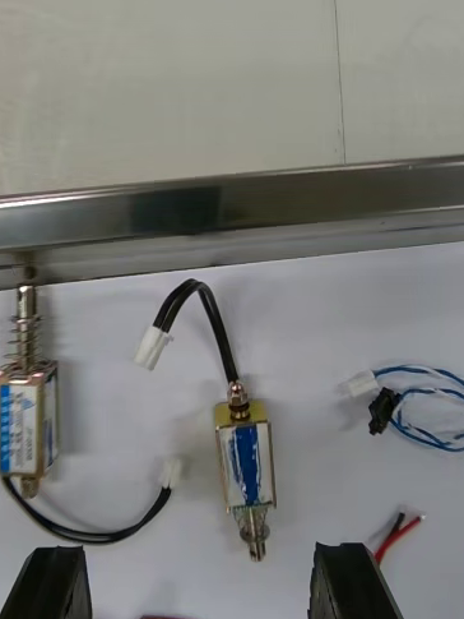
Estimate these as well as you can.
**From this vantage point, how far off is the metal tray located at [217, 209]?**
113 millimeters, roughly.

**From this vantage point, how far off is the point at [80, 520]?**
156 millimeters, roughly.

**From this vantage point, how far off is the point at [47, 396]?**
136 millimeters, roughly.

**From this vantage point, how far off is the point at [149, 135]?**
136 millimeters, roughly.

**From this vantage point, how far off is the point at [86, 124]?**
134 millimeters, roughly.

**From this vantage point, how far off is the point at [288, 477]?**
162 millimeters, roughly.

